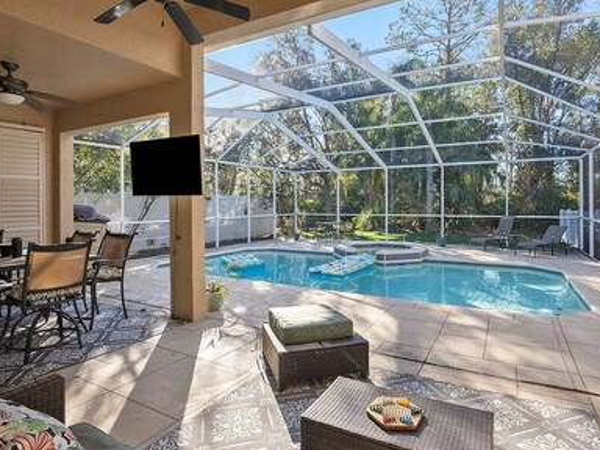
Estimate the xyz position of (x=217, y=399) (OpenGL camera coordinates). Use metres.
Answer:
(-0.58, -1.25, -2.80)

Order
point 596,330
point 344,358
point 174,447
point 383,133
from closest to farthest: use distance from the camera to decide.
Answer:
point 174,447 → point 344,358 → point 596,330 → point 383,133

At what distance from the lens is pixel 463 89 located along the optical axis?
8.68 m

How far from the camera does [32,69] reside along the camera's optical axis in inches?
183

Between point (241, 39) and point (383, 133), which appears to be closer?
point (241, 39)

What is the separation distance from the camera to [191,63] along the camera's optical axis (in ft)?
14.7

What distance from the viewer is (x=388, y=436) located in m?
1.77

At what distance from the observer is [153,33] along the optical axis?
430 cm

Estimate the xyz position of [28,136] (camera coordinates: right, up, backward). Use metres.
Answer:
(-4.51, 1.51, -6.49)

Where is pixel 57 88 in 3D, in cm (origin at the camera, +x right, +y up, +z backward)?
(-343, 197, -545)

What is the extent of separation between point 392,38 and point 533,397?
18.0 feet

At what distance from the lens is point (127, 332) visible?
430 cm

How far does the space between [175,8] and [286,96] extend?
4.76m

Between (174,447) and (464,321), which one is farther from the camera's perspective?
(464,321)

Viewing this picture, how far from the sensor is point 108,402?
282 centimetres

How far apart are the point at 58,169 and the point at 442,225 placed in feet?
33.6

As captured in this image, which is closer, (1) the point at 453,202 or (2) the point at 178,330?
(2) the point at 178,330

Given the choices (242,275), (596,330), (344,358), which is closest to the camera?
(344,358)

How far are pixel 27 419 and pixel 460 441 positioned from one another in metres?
1.75

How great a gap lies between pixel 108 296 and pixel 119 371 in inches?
117

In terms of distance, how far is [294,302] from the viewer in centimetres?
525

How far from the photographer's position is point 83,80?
4.98 metres

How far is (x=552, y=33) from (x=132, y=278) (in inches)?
329
